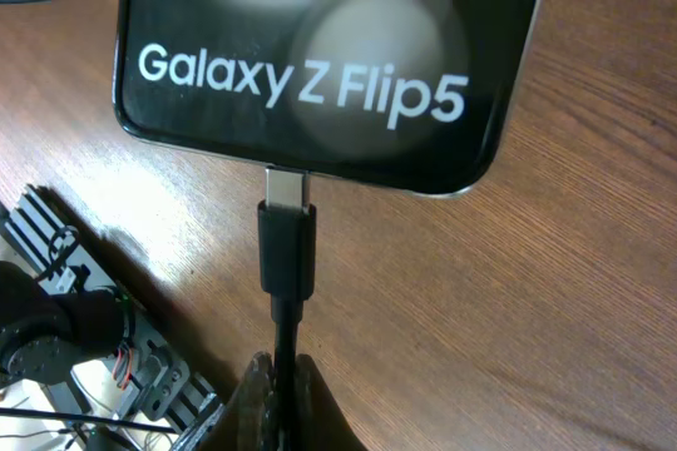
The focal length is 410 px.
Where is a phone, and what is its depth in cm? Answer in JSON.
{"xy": [351, 89], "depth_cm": 6.5}
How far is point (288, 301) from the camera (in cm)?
8.8
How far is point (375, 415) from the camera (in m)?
0.31
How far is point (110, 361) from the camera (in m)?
0.37
